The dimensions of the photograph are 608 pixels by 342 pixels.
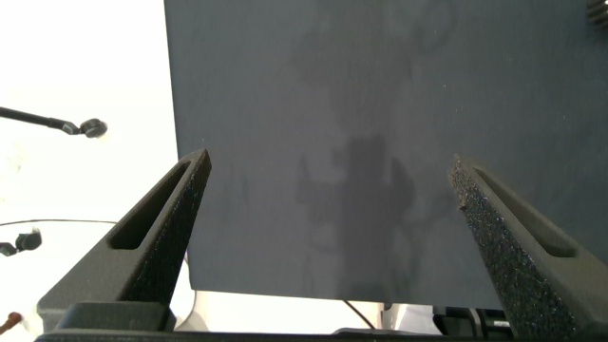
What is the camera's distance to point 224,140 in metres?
0.383

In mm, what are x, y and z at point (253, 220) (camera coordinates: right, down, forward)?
(-64, 63, 390)

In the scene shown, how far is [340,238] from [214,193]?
16.9 cm

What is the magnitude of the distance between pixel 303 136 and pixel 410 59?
14.5 cm

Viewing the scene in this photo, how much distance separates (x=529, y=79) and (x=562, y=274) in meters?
0.320

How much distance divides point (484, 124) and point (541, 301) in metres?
0.299

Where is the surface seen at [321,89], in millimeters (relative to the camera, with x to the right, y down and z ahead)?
(20, -93, 354)

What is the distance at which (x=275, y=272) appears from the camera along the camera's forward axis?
39.3 cm

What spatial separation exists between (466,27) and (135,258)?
14.48 inches

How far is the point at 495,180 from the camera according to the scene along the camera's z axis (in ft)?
0.350

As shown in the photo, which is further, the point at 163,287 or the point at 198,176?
the point at 198,176

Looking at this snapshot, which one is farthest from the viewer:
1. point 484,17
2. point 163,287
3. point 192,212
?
point 484,17

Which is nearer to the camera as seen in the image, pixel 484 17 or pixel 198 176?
pixel 198 176

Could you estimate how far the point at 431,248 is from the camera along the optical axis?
1.161ft

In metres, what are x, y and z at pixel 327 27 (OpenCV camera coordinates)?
(0.026, -0.161, 0.345)

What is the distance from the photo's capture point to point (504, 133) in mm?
326

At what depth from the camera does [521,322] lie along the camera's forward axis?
0.082 metres

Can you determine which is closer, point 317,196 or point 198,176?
point 198,176

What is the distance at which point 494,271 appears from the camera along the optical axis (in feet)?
0.313

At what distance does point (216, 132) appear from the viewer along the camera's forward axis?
38.4 cm

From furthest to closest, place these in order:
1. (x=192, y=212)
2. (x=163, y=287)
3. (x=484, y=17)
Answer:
(x=484, y=17)
(x=192, y=212)
(x=163, y=287)

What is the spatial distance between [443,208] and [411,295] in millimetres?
111

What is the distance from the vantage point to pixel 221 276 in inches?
16.03
